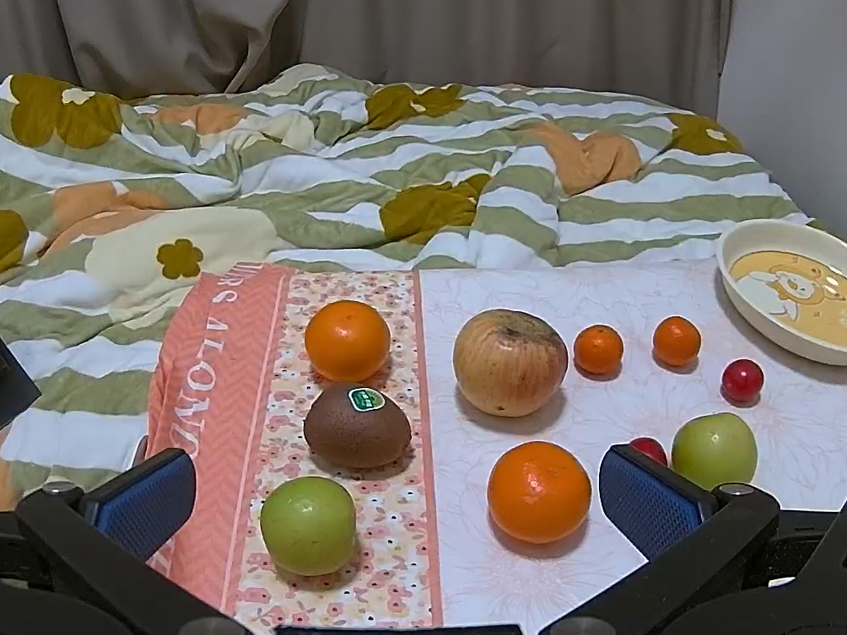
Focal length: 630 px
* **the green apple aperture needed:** 49 mm.
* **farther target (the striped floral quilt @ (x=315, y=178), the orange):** The striped floral quilt.
